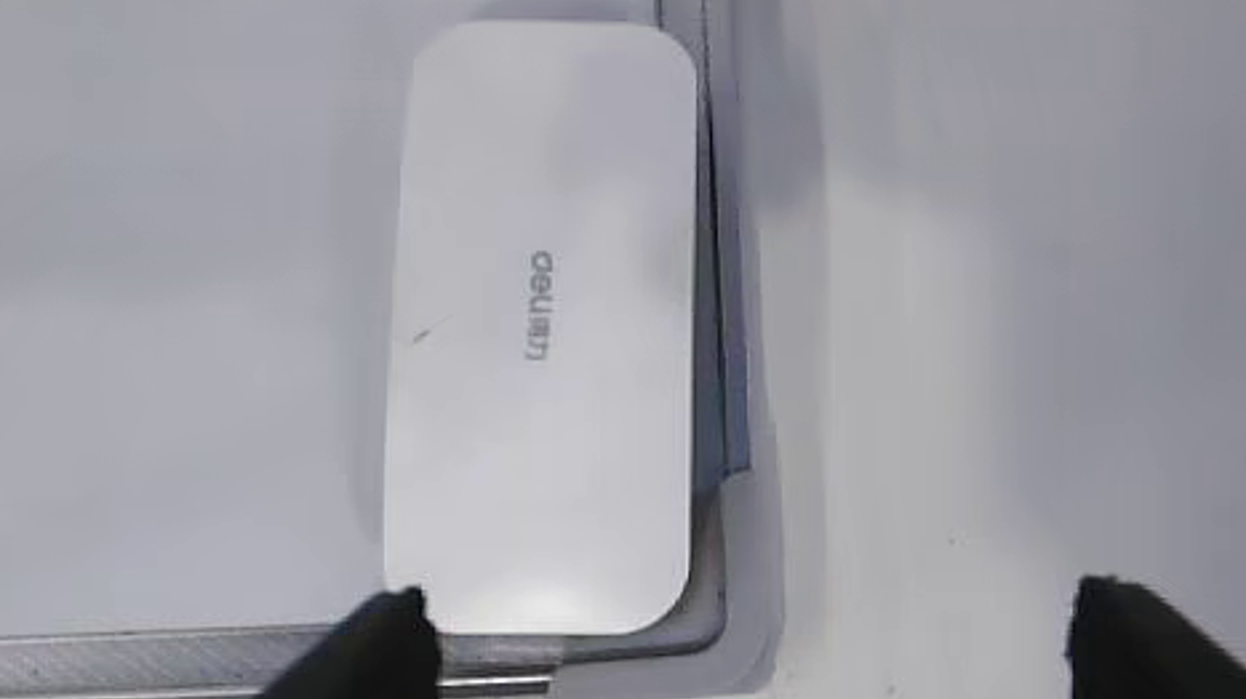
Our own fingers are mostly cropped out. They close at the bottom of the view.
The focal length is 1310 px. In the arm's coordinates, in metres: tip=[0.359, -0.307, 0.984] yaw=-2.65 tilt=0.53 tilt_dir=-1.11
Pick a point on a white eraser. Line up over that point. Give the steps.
White eraser: pixel (540, 329)
Spot straight below the gripper: (723, 594)
Gap right in the picture ≈ -0.036 m
Gap up in the picture ≈ 0.053 m
Picture right, in the arm's axes = (cos(yaw), sin(yaw)) = (cos(-2.65), sin(-2.65)) = (-0.882, -0.472)
Picture up, in the arm's axes = (-sin(yaw), cos(yaw)) = (0.472, -0.882)
Move = gap right × picture right + gap up × picture up = -0.036 × (-0.882, -0.472) + 0.053 × (0.472, -0.882) = (0.057, -0.030) m
Target = tip + move = (0.359, -0.307) + (0.057, -0.030) = (0.416, -0.337) m
Length of the move = √(0.057² + (-0.030)²) = 0.064 m
Lined up before moving (within 0.02 m)? 0.064 ≥ 0.02, so no
